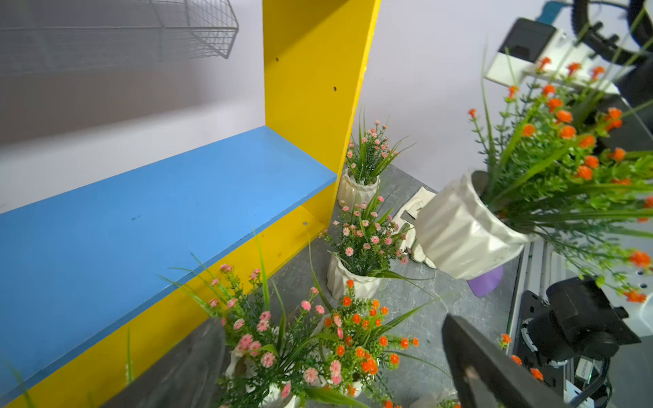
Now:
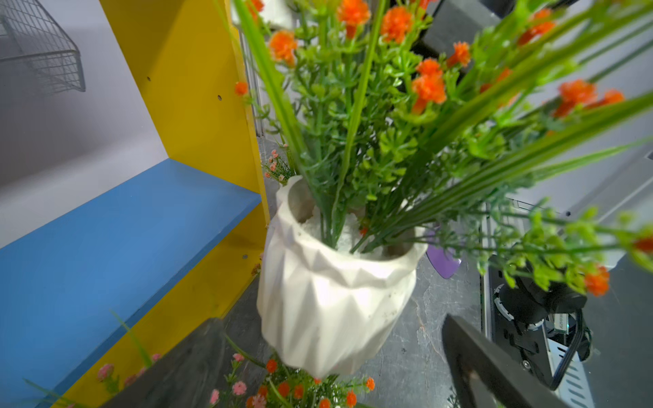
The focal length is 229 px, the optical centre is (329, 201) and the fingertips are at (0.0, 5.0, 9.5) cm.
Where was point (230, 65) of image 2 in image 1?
[357, 66]
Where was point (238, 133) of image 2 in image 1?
[339, 121]
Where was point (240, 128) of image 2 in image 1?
[342, 117]
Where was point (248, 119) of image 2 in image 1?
[352, 112]
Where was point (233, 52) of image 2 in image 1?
[363, 55]
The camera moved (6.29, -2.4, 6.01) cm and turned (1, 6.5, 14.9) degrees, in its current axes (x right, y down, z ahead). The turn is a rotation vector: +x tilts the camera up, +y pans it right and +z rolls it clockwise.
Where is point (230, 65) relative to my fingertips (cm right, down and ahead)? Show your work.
Match in image 1: (357, 66)
Lens distortion: small
Without the rotation = (357, 66) rotated by (-1, -6.5, -14.9) degrees = (296, 72)
Parallax in x = 296 − 230 = 66 px
Pixels from centre = 296 − 329 = -33 px
Depth = (focal length × move right − pixels from centre × move ahead) ÷ parallax = (229 × 6.29 − (-33) × 6.01) ÷ 66 = (1440.41 − (-198.33)) ÷ 66 = 1638.74 ÷ 66 = 24.8 cm
Right of the camera ≈ -10.7 cm
Down from the camera ≈ -13.8 cm
From the fingertips = (right, down, depth) − fingertips = (-10.7, -13.8, 24.8) − (0.0, 5.0, 9.5) = (-10.7, -18.8, 15.3) cm
Between the fingers? no
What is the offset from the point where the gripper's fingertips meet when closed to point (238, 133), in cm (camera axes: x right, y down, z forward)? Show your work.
Match in image 1: (339, 121)
Lens distortion: small
Without the rotation = (339, 121) rotated by (-1, -6.5, -14.9) degrees = (293, 128)
Parallax in x = 293 − 238 = 55 px
Pixels from centre = 293 − 329 = -36 px
Depth = (focal length × move right − pixels from centre × move ahead) ÷ parallax = (229 × 6.29 − (-36) × 6.01) ÷ 55 = (1440.41 − (-216.36)) ÷ 55 = 1656.77 ÷ 55 = 30.1 cm
Right of the camera ≈ -12.0 cm
Down from the camera ≈ -8.4 cm
From the fingertips = (right, down, depth) − fingertips = (-12.0, -8.4, 30.1) − (0.0, 5.0, 9.5) = (-12.0, -13.4, 20.6) cm
Between the fingers? no
